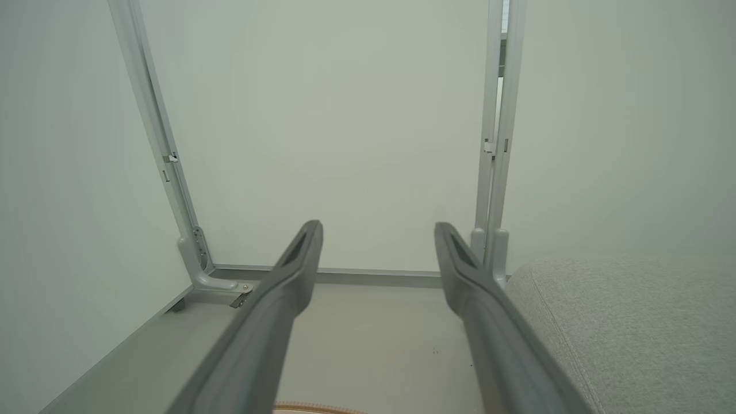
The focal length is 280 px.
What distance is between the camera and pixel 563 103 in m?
0.69

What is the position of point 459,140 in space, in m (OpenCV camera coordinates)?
(0.253, -0.181, 0.766)

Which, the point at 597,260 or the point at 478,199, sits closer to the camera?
the point at 597,260

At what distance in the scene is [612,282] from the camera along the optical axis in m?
0.38

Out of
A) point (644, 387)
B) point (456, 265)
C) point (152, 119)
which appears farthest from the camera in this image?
point (152, 119)

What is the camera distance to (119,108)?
0.69m

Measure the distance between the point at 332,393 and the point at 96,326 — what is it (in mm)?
583

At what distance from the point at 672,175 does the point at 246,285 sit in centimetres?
125.7

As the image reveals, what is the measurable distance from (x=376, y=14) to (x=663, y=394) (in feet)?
2.74

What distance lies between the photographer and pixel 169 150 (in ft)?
2.90

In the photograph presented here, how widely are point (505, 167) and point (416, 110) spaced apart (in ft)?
0.95

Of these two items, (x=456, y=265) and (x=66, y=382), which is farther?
(x=66, y=382)

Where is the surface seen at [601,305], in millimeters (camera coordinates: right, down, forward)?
(302, 127, 353)

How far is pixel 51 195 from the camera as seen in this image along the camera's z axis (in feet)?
1.82

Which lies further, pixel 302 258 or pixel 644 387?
pixel 644 387

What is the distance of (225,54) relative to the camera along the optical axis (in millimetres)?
786

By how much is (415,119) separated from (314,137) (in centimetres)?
29.4

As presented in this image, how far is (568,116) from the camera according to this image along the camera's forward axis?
0.70 m

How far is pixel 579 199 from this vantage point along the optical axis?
0.76m

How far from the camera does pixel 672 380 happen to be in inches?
9.67

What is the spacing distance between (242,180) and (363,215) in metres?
0.41

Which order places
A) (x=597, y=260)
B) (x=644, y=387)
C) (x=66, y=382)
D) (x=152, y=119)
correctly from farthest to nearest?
1. (x=152, y=119)
2. (x=66, y=382)
3. (x=597, y=260)
4. (x=644, y=387)

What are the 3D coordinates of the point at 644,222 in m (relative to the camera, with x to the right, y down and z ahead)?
(0.759, 0.044, 0.741)
